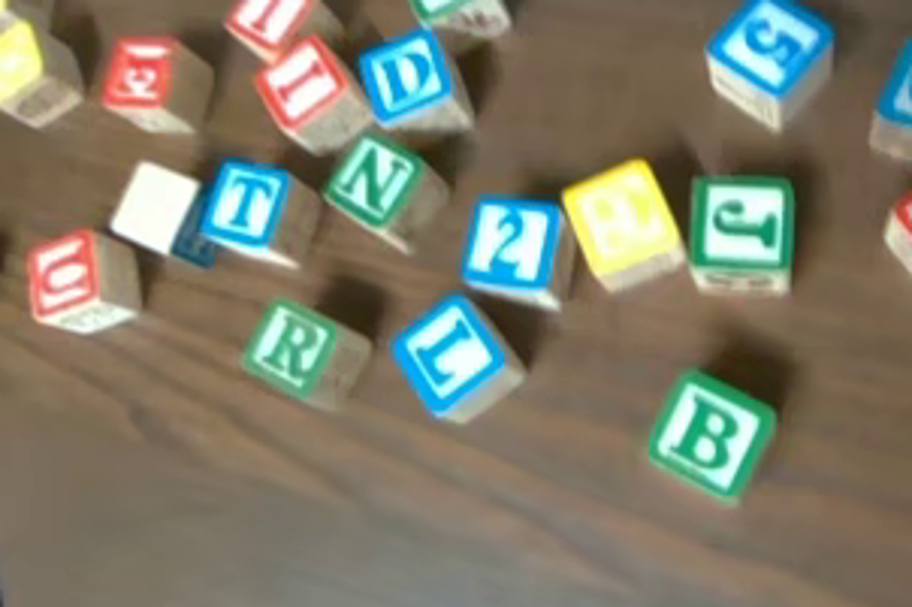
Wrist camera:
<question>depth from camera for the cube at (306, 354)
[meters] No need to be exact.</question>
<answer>That's 0.34 m.</answer>
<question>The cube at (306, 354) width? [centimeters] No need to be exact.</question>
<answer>Best guess: 4 cm.</answer>
